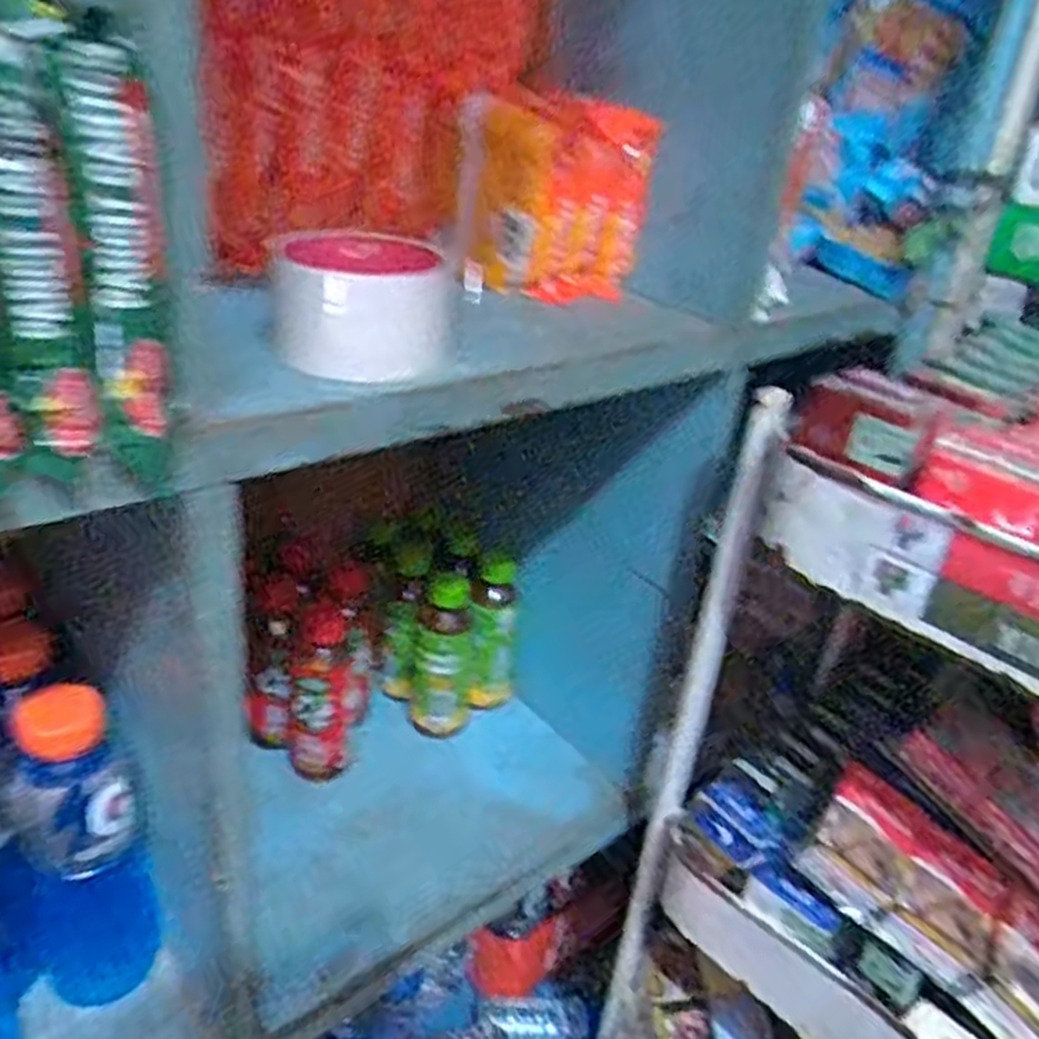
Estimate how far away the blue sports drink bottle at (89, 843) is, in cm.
51.3
